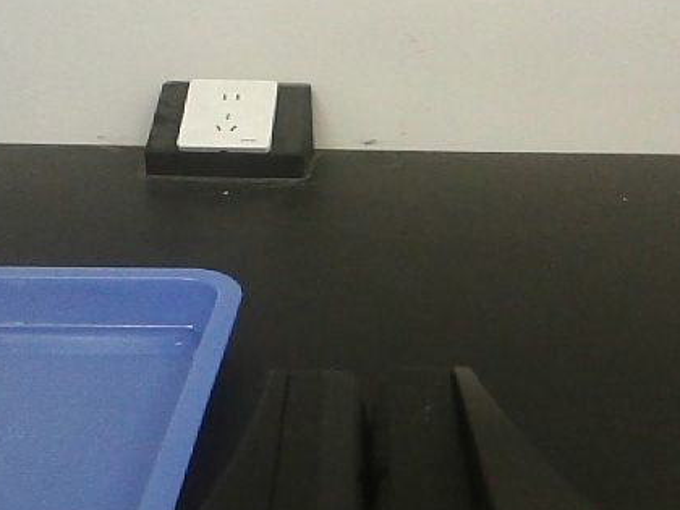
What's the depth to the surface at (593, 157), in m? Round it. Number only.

0.78

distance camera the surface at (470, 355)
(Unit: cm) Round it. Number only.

47

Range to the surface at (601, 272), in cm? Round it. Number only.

56

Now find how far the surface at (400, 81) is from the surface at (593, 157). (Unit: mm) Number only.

204

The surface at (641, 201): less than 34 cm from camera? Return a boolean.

false

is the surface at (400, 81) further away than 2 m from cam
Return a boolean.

false

